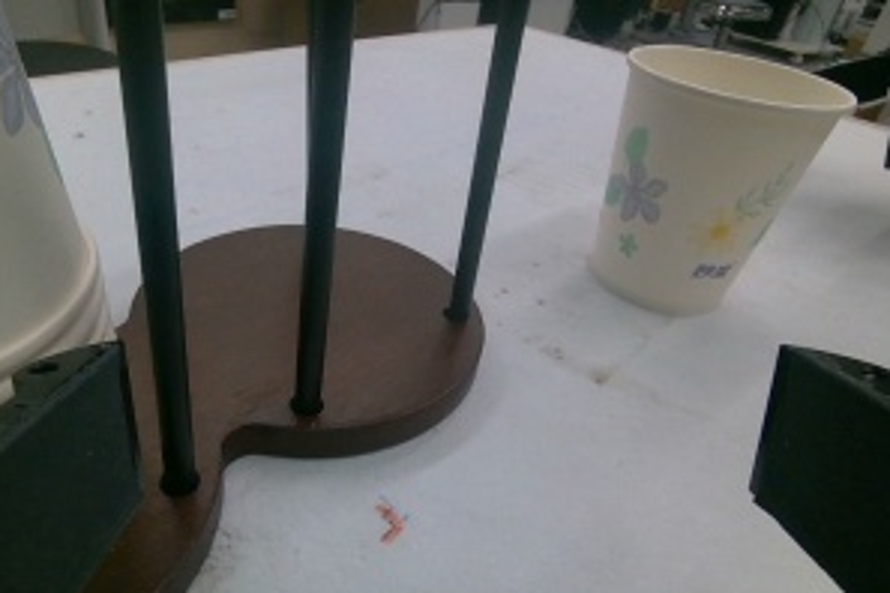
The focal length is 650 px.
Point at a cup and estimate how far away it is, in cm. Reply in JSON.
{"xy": [729, 115], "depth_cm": 19.6}
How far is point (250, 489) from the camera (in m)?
0.157
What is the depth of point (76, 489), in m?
0.073
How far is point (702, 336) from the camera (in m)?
0.236
